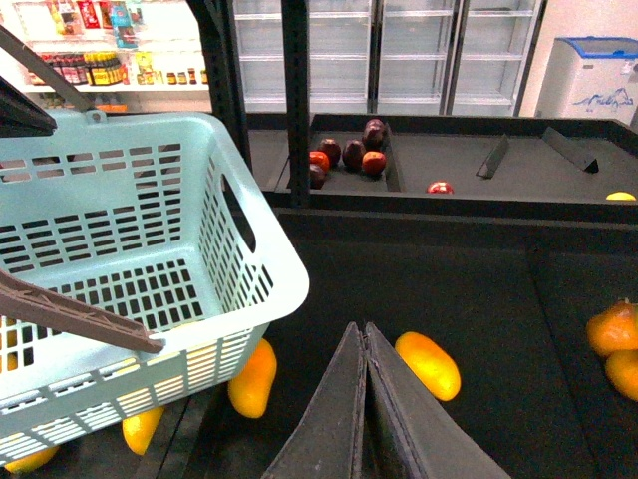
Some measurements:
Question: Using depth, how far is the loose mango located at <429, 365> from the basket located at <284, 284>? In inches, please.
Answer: 13.7 in.

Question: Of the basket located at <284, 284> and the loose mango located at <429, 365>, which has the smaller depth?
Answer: The basket.

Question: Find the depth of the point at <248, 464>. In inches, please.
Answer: 19.1 in.

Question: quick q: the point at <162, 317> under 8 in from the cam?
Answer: No.

